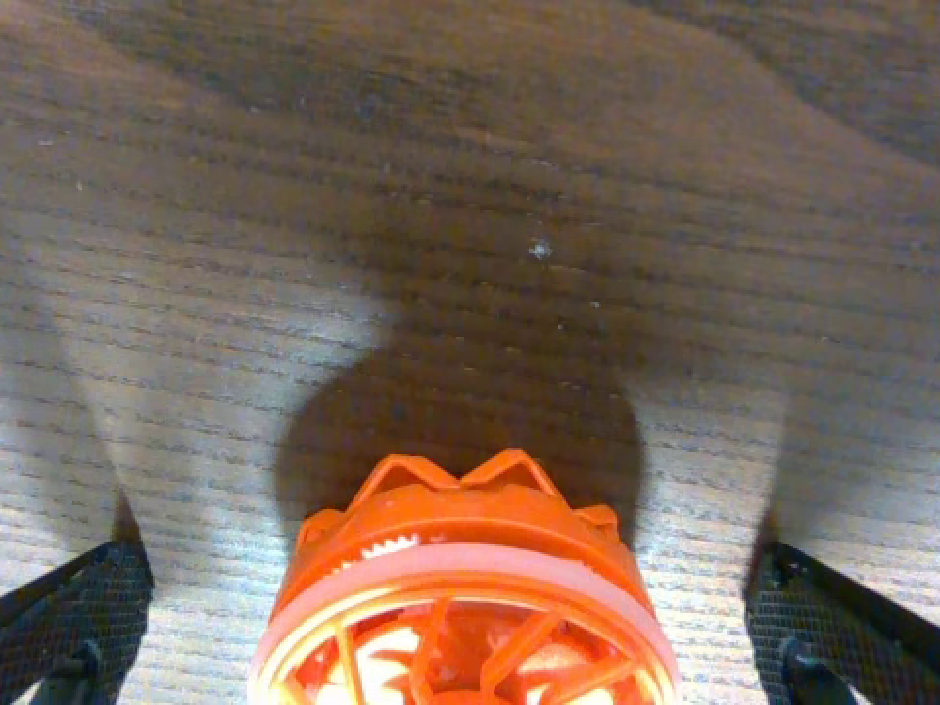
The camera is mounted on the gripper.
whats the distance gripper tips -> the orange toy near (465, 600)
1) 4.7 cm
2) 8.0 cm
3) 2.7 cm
3)
